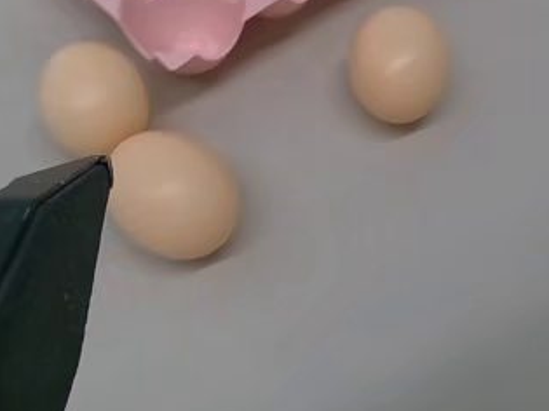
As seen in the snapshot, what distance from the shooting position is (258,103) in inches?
10.68

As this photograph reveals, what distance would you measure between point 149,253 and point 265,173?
51 mm

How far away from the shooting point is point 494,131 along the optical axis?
258 millimetres

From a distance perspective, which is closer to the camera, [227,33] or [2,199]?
[2,199]

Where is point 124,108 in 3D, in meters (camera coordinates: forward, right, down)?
(0.240, -0.053, -0.034)

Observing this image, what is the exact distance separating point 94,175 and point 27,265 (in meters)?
0.026

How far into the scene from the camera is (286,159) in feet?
0.837

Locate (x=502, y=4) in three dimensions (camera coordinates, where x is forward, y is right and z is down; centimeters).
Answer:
(29.8, 10.2, -9.0)

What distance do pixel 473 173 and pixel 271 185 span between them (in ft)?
0.241

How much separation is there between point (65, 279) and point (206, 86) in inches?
8.06

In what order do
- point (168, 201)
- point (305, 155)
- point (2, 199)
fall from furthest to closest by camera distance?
1. point (305, 155)
2. point (168, 201)
3. point (2, 199)

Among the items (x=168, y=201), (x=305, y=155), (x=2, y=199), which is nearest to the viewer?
(x=2, y=199)

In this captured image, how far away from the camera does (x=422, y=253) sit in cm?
23.1

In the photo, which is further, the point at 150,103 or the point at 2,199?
the point at 150,103

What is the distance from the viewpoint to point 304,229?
23.8 cm

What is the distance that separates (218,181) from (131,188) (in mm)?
28

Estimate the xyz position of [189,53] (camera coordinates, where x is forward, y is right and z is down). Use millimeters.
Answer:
(267, -34, -60)

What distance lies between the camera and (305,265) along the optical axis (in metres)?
0.230

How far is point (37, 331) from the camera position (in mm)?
73

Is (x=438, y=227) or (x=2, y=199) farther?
(x=438, y=227)

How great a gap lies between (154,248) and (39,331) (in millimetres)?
148

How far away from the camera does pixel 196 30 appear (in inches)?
10.93

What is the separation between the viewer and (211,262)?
0.767 ft
